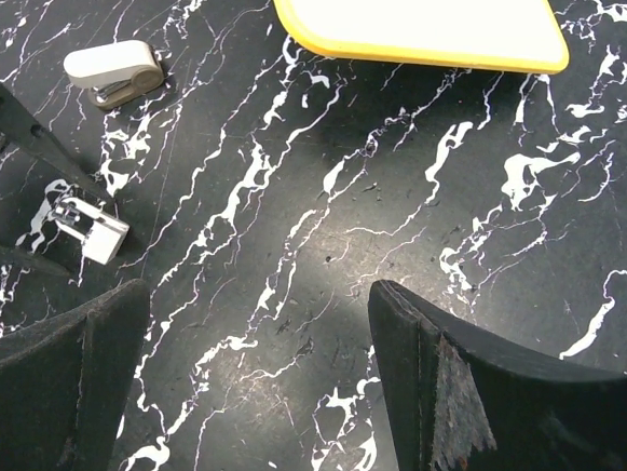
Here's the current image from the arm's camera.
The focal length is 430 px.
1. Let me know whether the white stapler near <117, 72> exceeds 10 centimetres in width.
no
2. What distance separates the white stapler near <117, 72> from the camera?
31.4 centimetres
